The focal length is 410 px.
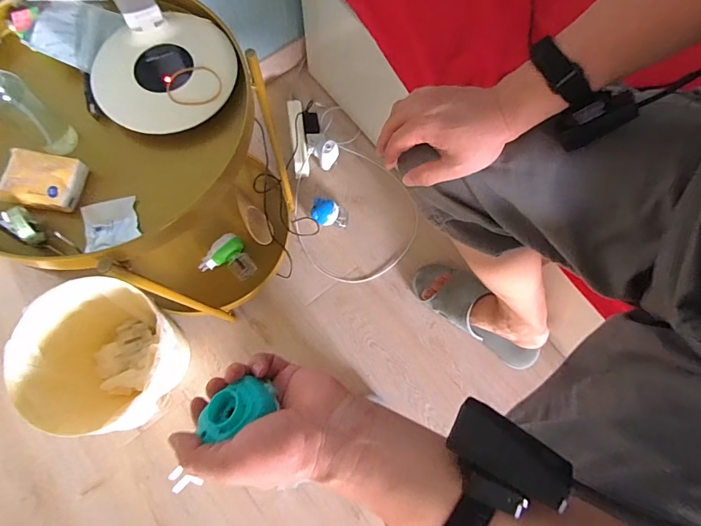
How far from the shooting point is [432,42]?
0.570m

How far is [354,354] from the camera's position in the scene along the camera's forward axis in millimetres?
879

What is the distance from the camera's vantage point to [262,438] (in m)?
0.281

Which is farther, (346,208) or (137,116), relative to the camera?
(346,208)

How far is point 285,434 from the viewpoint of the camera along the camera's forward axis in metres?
0.282

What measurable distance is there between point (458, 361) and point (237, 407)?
64.5cm

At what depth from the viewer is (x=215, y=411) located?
0.321 m

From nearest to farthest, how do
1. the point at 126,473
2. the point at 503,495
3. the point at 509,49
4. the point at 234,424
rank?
the point at 503,495
the point at 234,424
the point at 509,49
the point at 126,473

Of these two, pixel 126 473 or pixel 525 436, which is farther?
pixel 126 473

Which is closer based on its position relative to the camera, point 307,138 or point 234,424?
point 234,424

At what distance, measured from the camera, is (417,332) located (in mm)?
892

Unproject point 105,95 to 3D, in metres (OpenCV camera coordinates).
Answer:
(-0.279, -0.191, 0.454)

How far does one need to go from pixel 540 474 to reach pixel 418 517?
0.079 metres

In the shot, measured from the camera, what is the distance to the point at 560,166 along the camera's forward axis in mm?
446

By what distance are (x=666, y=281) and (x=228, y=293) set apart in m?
0.698

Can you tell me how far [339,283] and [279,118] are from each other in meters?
0.458

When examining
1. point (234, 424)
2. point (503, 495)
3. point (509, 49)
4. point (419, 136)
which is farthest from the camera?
point (509, 49)

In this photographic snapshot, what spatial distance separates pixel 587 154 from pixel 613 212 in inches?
2.78

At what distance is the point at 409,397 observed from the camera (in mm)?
866

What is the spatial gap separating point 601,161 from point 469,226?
16.0 cm

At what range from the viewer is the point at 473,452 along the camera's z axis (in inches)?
10.33

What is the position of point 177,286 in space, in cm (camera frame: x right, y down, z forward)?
(-34.2, 4.5, 80.9)

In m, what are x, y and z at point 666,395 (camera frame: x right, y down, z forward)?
(0.294, 0.122, 0.395)
